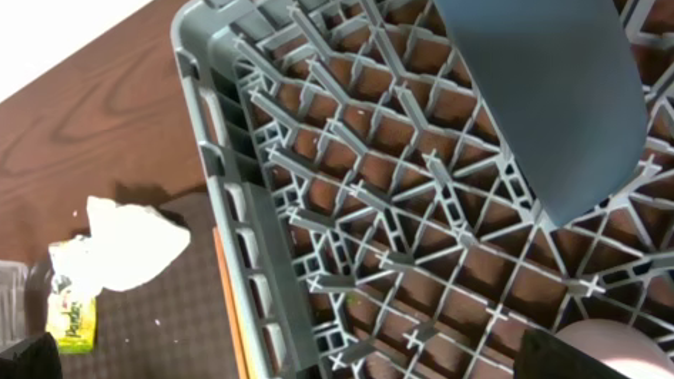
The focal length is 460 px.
I need the actual distance from the spot at <361, 174> to the spot at <281, 245>, not the on-screen one.
Answer:
0.095 meters
Which is nearer in depth, the spot at <634, 368> or the spot at <342, 298>?
Answer:
The spot at <634, 368>
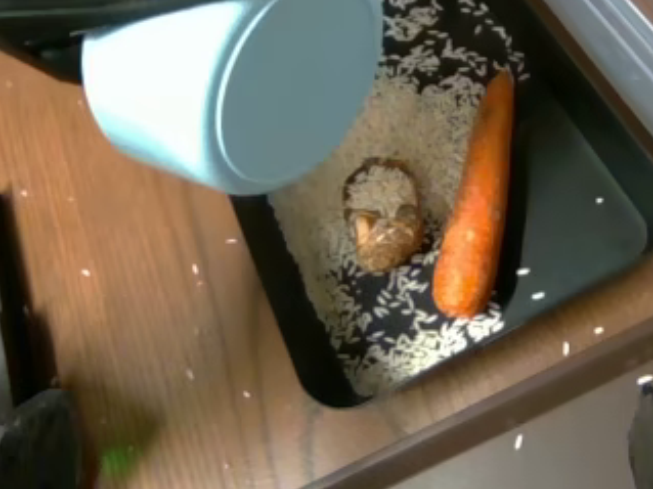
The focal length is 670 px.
I need the actual distance from the spot at <404, 199> to the spot at <240, 283>, not the on-screen one.
Answer:
0.112 meters
Which is nearer in depth, the spot at <283, 471> or the spot at <195, 232>?
Answer:
The spot at <283, 471>
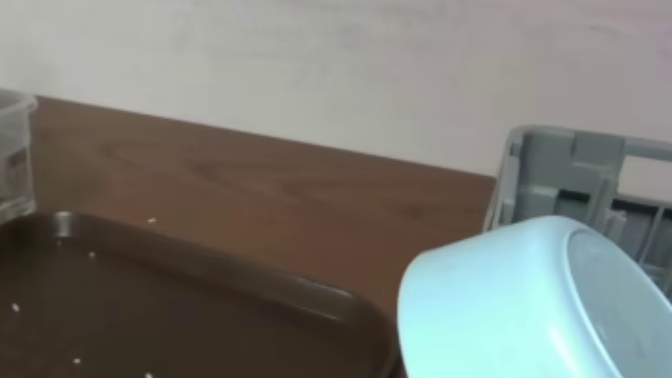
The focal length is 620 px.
I need the actual distance from the spot at <270, 300> to the spot at <48, 205>, not the on-screen one.
Answer:
0.229 meters
Which is nearer in depth, the spot at <210, 144> or the spot at <48, 205>?
Answer:
The spot at <48, 205>
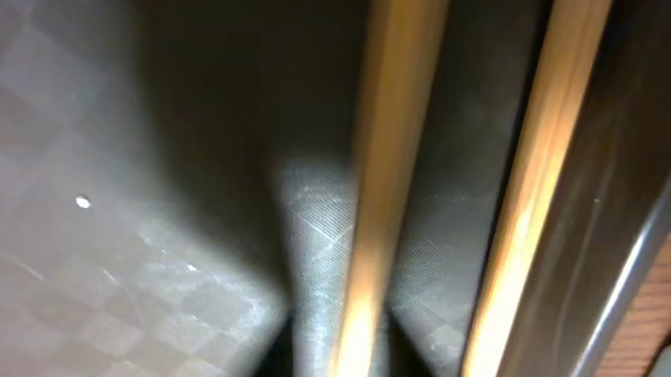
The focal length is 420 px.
I need the actual distance from the spot at <272, 190> to the spot at <178, 128>, not the on-screen one.
Answer:
0.020 meters
